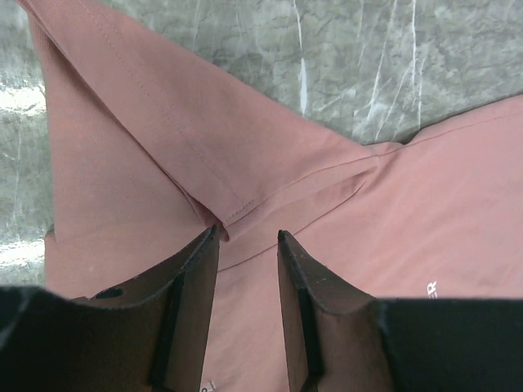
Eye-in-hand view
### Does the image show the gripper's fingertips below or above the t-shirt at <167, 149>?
The gripper's fingertips appear below the t-shirt at <167, 149> in the image.

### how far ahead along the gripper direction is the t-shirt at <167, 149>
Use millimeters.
The approach-axis offset between the TCP and the t-shirt at <167, 149> is 50 mm.

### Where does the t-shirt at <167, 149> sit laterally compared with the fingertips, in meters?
Seen from the wrist camera, the t-shirt at <167, 149> is offset from the fingertips by 0.046 m to the left.

